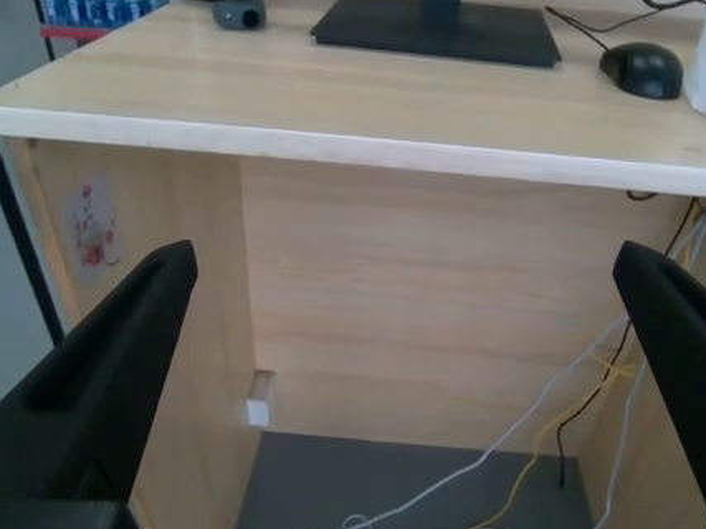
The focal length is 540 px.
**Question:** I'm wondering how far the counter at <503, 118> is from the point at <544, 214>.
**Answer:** Around 20.5 inches, point to point.

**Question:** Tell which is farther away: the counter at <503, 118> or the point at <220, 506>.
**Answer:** The point at <220, 506> sits farther back.

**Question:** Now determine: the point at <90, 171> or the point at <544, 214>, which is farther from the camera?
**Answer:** The farther one is the point at <544, 214>.

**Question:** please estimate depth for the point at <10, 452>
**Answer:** Looks like 2.8 inches.

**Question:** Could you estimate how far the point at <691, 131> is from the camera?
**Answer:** The depth is 14.9 inches.

